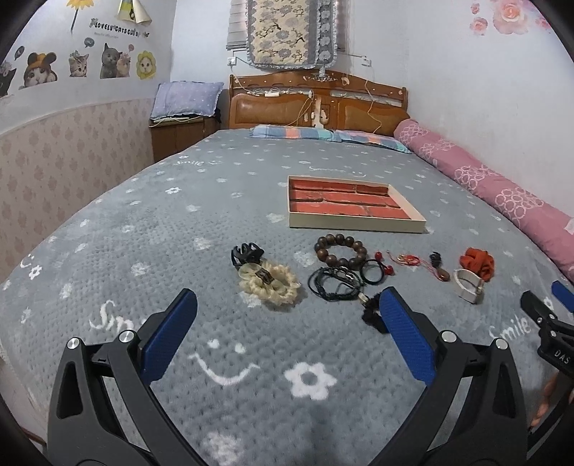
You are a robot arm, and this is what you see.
Please estimate the real-world length of the cream braided scrunchie at pixel (x=276, y=293), taking its longest visible dimension. Tell me briefly. Somewhere around 8.9 cm.
Between the cream braided scrunchie at pixel (x=276, y=293) and the red-lined tray at pixel (x=319, y=203), which is at greater depth? Tell me briefly. Farther: the red-lined tray
